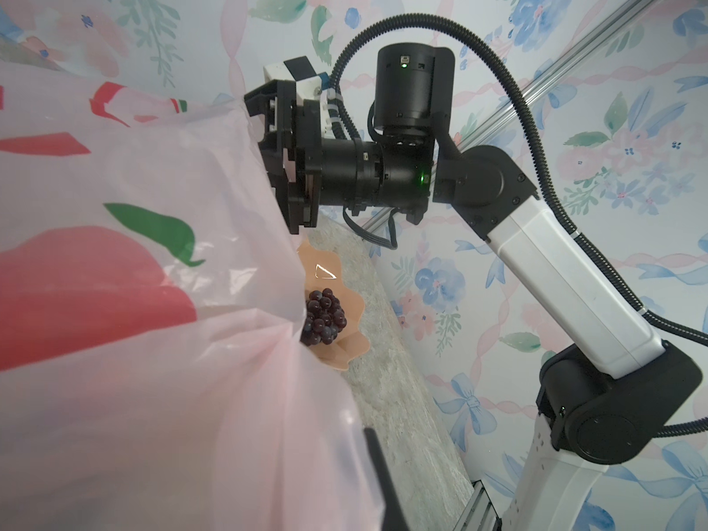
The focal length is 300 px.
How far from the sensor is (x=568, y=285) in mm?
260

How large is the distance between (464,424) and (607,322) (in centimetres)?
59.6

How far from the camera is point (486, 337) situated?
0.759 metres

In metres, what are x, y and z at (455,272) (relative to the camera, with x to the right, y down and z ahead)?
(0.291, 0.020, 0.840)

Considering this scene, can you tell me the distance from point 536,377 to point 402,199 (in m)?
0.633

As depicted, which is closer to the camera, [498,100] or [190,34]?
[190,34]

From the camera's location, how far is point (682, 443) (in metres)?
0.528

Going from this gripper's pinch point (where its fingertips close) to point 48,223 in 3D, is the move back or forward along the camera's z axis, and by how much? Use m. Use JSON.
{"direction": "back", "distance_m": 0.017}

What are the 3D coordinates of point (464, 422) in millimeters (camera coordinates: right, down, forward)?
(287, 380, 748)

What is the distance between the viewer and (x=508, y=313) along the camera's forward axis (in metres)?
0.739

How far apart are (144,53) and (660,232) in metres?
0.984

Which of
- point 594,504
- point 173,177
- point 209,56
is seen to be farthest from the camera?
point 594,504

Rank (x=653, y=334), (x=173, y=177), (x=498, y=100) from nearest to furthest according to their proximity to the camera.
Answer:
(x=173, y=177) < (x=653, y=334) < (x=498, y=100)

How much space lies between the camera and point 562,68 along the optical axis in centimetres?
75.6

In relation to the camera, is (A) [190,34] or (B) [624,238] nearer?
(A) [190,34]

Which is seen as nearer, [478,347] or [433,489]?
[433,489]

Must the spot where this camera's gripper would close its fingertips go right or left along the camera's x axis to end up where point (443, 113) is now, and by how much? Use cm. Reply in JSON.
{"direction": "right", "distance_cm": 7.4}

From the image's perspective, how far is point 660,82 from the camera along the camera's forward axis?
64.8 centimetres

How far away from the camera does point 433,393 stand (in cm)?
80.7

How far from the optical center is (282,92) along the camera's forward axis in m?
0.220

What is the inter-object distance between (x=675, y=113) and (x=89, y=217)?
3.226 feet

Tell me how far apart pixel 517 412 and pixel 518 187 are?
639mm

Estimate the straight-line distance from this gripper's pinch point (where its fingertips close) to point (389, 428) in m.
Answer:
0.498

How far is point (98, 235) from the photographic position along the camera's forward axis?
0.261 ft

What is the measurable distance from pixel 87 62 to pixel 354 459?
0.601 metres

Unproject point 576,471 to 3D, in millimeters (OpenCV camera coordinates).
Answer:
(241, 208, 307)

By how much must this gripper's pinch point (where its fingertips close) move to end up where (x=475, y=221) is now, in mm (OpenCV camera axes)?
(105, -88, 166)
